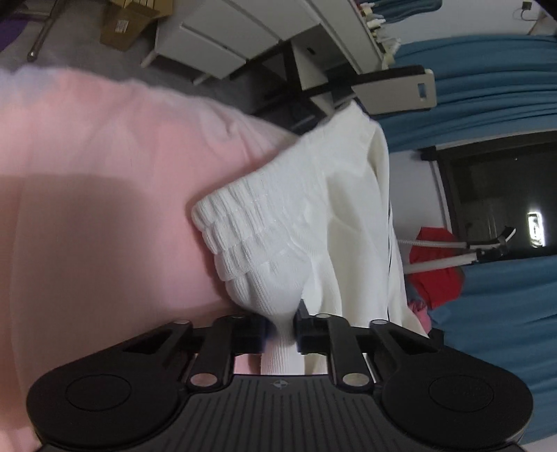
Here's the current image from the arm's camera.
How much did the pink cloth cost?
Can't tell from the photo.

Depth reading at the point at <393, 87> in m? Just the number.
0.88

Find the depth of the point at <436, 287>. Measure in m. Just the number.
1.20

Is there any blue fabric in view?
Yes, there is blue fabric hanging on the right side.

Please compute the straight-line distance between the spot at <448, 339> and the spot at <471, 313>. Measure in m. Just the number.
0.26

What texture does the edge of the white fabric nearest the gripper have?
It looks gathered and ribbed, with small puckered folds.

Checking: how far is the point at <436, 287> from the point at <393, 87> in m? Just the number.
1.03

